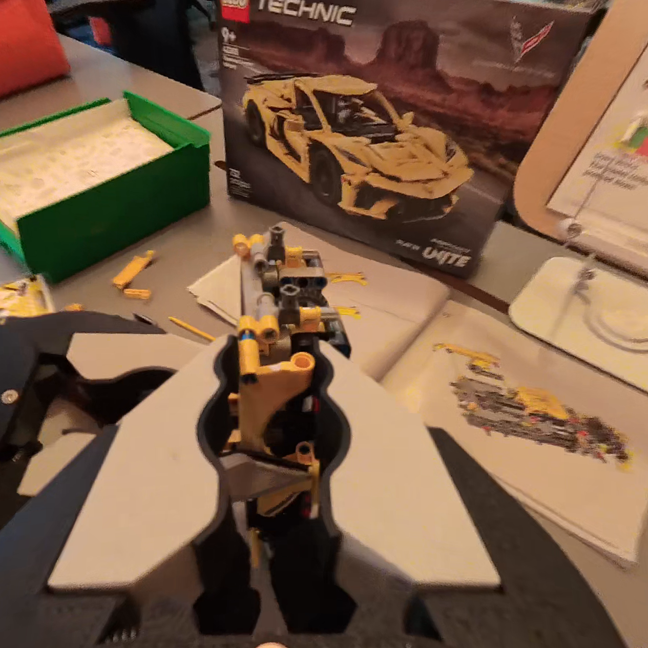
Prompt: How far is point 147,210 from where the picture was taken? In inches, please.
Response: 22.5in

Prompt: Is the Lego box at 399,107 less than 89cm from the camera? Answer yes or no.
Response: yes

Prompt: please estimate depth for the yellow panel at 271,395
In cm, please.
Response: 13.1cm

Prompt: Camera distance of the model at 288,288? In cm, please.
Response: 15.9cm

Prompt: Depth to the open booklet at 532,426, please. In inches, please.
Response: 16.7in

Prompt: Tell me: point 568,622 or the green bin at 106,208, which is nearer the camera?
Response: point 568,622

